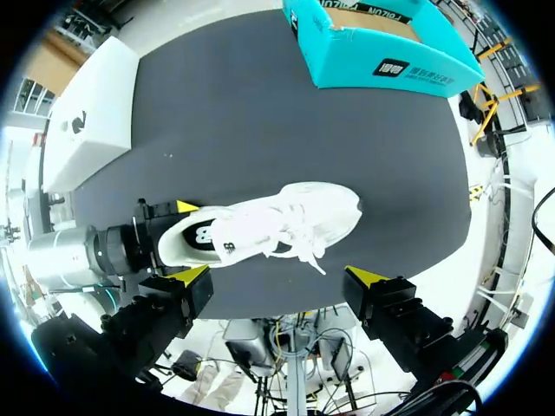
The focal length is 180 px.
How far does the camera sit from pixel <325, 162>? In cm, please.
approx. 29.2 cm

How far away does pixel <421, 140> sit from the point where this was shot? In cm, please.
approx. 28.0 cm

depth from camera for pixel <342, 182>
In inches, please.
approx. 11.6 in

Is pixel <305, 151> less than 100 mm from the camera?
nope

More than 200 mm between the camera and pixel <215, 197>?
yep

